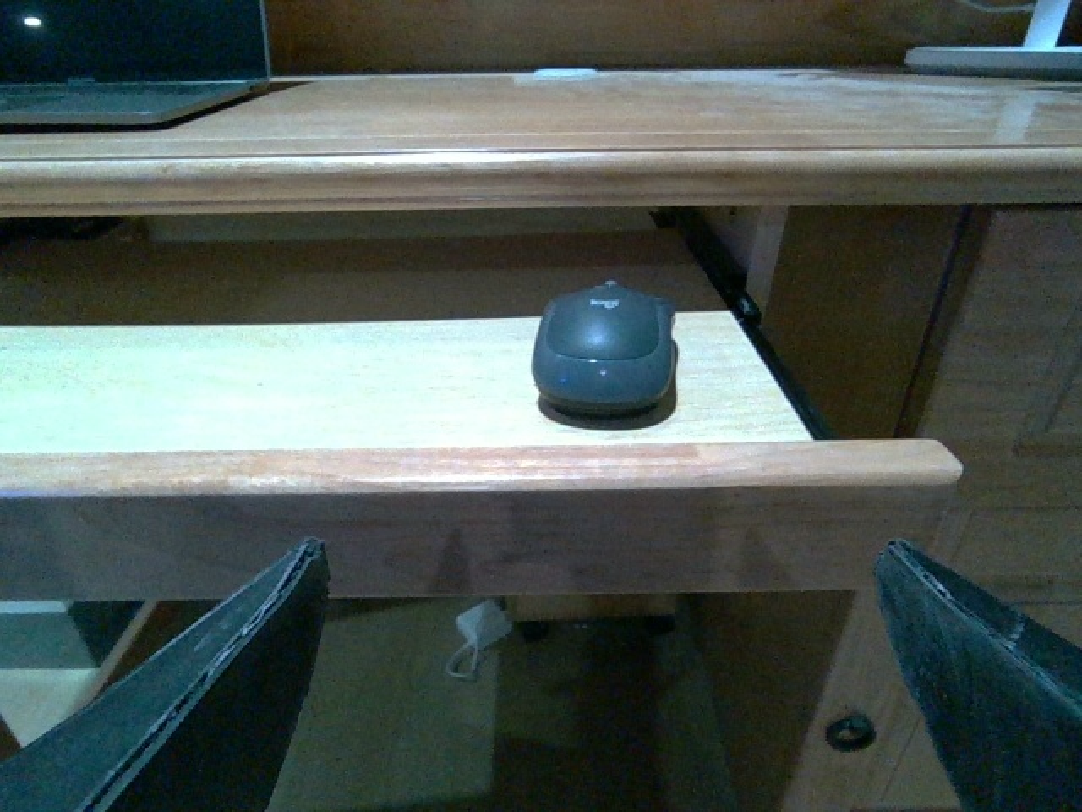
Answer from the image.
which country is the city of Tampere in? Tampere is in Finland.
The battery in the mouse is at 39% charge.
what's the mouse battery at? The mouse battery is at 39%.
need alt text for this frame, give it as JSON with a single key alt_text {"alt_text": "Robot gripper facing a wooden desk with its pull-out tray open and a computer mouse on the tray"}
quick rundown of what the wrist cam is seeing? A wooden desk seen from the front, with a pull-out tray slid open and a computer mouse resting on it. Part of a laptop and a white stand base are on the desktop above. Two dark gripper fingers come in at the lower left and right, and something small and white lies on the floor under the desk.
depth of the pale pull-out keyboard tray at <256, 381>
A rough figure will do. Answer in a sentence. It's 30 cm away.
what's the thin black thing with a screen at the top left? It's an open laptop, only partly in view.
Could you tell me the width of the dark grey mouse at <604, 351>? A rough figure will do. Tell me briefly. Somewhere near 6 cm.
